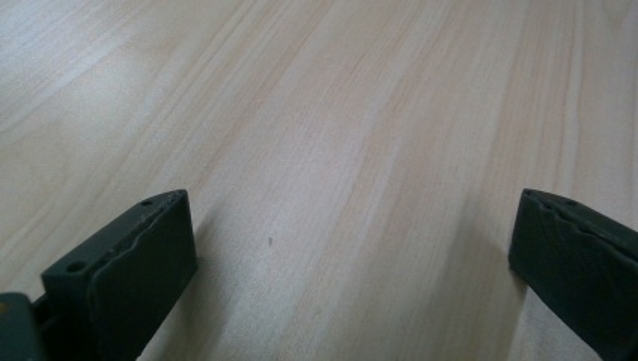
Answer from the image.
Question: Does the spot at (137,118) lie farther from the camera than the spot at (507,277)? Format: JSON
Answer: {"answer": true}

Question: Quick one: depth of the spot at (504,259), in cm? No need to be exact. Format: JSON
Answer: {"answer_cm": 10}

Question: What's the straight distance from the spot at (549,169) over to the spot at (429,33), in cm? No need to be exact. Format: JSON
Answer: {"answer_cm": 7}

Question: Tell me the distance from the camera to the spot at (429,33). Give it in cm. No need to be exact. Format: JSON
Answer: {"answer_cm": 14}

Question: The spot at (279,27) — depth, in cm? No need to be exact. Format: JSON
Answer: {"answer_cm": 14}

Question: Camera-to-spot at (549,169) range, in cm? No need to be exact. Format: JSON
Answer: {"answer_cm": 11}

